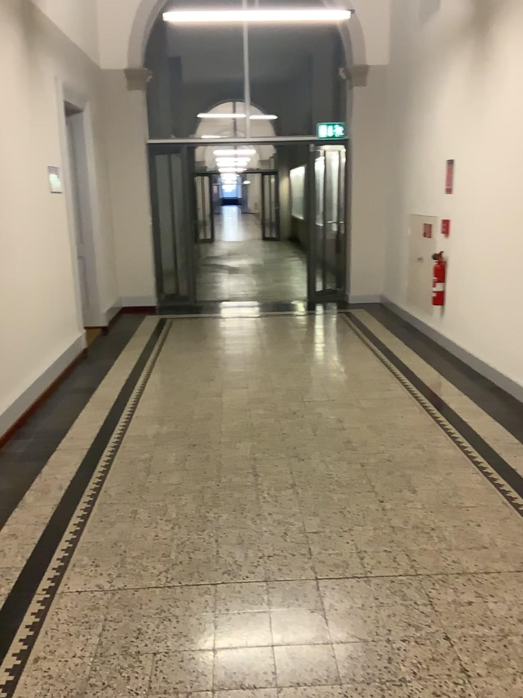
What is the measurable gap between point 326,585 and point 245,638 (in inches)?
17.6

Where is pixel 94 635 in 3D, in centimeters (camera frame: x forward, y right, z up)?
(242, -58, -100)

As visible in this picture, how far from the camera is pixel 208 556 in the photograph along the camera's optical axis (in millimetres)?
2950

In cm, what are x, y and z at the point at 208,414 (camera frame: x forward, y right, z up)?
(478, -36, -45)

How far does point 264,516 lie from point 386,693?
1.27m

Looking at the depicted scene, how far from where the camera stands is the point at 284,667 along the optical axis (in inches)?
88.3

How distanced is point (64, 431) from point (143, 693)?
8.53ft

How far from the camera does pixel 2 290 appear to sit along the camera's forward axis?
4566 millimetres

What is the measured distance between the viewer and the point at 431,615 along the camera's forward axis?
250 centimetres

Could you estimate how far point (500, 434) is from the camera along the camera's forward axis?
14.1 feet

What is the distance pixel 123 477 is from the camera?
3799 millimetres

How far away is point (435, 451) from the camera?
4.09 m

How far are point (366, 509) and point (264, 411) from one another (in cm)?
158

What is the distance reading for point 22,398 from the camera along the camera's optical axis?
4863mm

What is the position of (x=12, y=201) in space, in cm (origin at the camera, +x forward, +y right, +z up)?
(483, -171, 101)

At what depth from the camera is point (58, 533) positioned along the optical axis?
3.17 m

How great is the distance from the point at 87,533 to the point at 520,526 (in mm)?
1969
